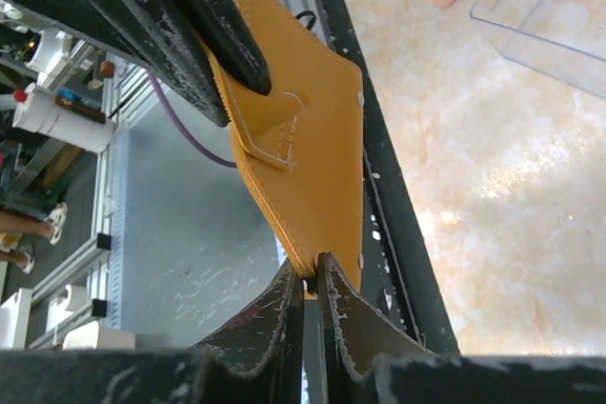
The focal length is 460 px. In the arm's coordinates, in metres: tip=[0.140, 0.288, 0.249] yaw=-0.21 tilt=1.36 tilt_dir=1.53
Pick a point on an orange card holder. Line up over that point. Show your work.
Orange card holder: pixel (309, 154)
Spot straight below the gripper: (529, 338)
Gap right in the image ≈ 0.014 m (measured parallel to the ground, though from here the point appears left of the landing spot)
Gap up in the image ≈ 0.026 m
Image right, in the arm's axes = (cos(yaw), sin(yaw)) = (cos(-0.21), sin(-0.21)) = (0.978, -0.208)
Image up, in the arm's axes = (-sin(yaw), cos(yaw)) = (0.208, 0.978)
Move = gap right · image right + gap up · image up = 0.014 · (0.978, -0.208) + 0.026 · (0.208, 0.978) = (0.019, 0.023) m
New position = tip + move = (0.140, 0.288) + (0.019, 0.023) = (0.159, 0.311) m
Length of the move = √(0.019² + 0.023²) = 0.030 m
Lined up before the move (within 0.02 m)? 0.030 ≥ 0.02, so no
